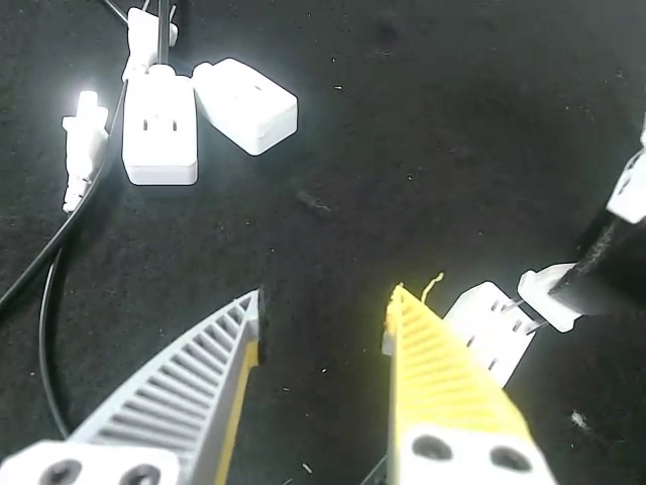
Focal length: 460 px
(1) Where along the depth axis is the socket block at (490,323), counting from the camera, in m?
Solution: Approximately 0.19 m.
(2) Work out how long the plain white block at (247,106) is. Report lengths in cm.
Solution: Approximately 6 cm.
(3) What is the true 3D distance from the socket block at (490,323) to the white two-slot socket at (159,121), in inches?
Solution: Approximately 7 in.
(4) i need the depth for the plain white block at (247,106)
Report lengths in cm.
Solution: Approximately 22 cm.
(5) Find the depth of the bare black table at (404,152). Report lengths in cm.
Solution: Approximately 25 cm.
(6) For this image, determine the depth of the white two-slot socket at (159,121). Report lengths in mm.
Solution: Approximately 210 mm.
